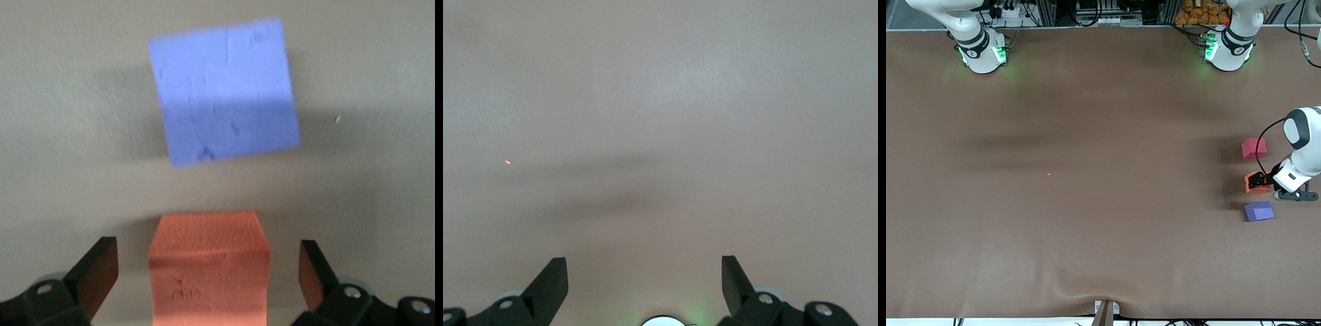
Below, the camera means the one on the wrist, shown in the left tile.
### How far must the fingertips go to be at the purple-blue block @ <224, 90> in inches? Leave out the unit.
3.5

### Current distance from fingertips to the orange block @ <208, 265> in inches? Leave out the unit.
0.6

